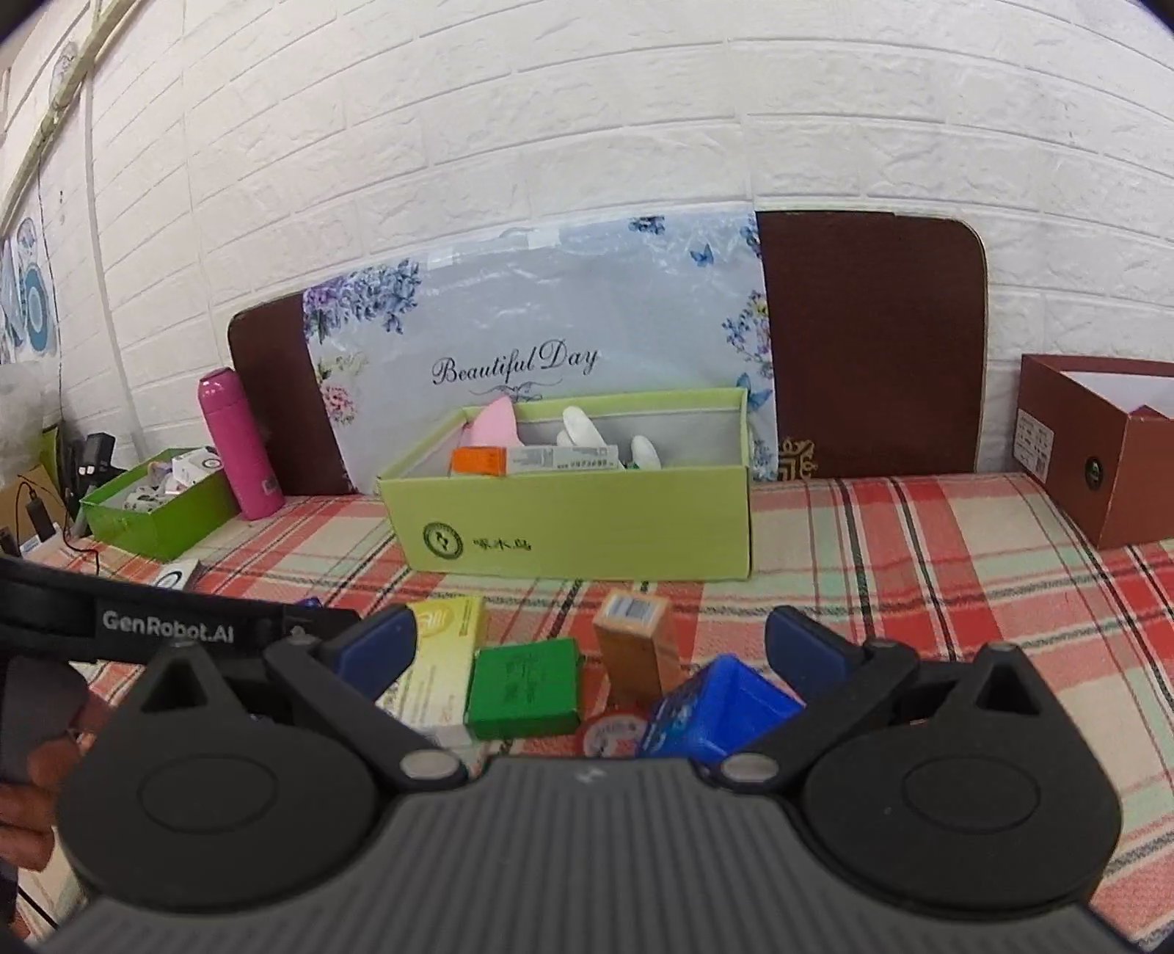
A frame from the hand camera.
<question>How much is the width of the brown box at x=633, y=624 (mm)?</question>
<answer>That'd be about 36 millimeters.</answer>
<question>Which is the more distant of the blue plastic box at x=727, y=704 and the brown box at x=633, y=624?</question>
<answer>The brown box, by depth.</answer>
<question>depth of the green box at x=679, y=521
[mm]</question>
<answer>It's about 347 millimeters away.</answer>
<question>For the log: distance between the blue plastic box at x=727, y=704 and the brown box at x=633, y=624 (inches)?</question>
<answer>Close to 2.2 inches.</answer>
